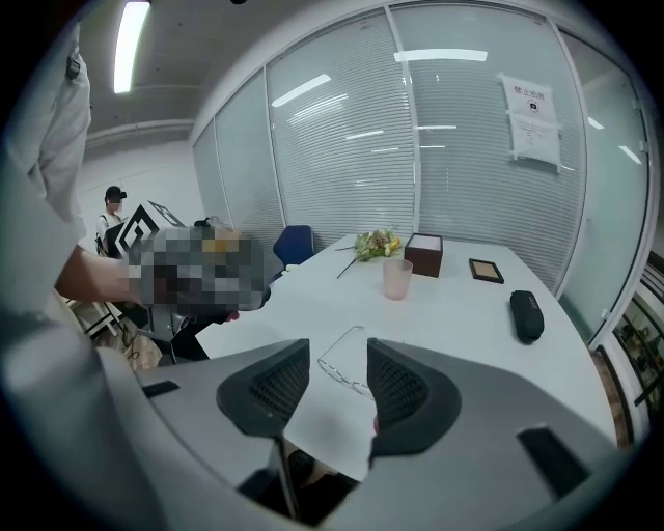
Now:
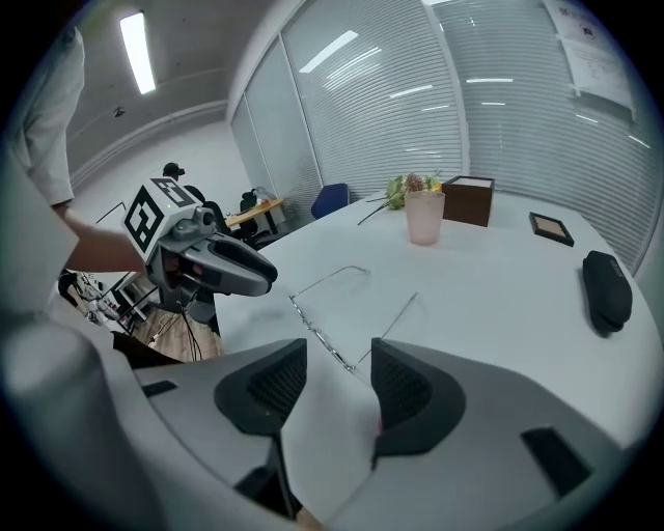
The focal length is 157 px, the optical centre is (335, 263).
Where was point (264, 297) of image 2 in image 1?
hidden
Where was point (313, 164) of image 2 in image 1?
[277, 200]
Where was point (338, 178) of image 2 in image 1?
[299, 217]
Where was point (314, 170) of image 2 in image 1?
[277, 207]
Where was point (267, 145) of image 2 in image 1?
[229, 175]
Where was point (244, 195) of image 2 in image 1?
[196, 223]
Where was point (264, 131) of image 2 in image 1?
[228, 160]
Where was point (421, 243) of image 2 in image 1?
[394, 297]
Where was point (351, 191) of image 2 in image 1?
[313, 233]
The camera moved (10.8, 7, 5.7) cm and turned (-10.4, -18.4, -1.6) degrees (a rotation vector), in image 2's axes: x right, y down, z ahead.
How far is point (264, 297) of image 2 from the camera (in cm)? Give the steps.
Match in image 1: hidden, so can't triangulate
Depth by eye ≈ 28.0 cm
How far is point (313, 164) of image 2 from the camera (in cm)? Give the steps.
Match in image 1: (277, 200)
Lens distortion: too large to triangulate
Depth by eye ≈ 123.0 cm
